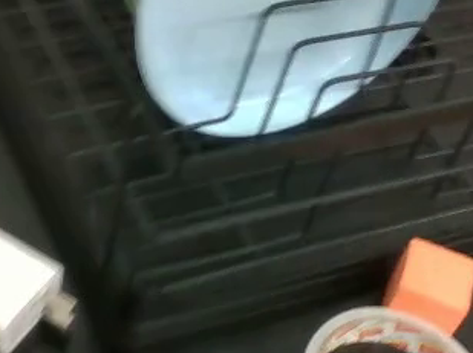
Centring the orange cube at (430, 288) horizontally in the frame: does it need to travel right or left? Left
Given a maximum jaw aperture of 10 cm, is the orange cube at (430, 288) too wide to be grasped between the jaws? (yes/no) No
